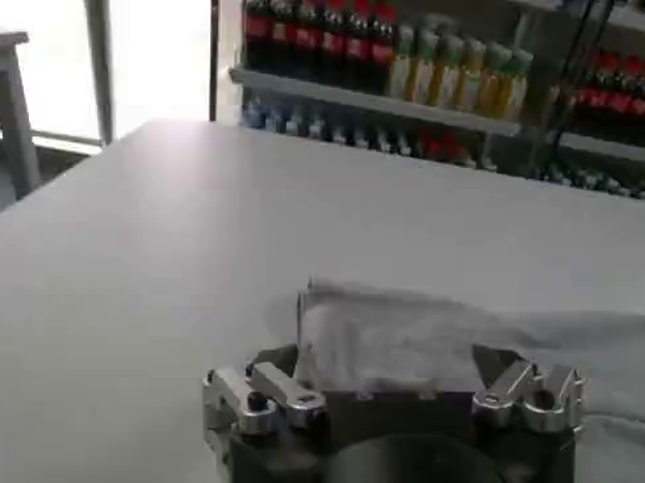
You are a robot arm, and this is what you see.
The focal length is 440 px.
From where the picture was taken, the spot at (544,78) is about 1.2 metres away.
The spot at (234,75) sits 1.3 metres from the camera.
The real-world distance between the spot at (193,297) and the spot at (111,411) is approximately 0.1 metres.
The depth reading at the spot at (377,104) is 1.3 metres.
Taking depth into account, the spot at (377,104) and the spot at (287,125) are 0.3 metres apart.
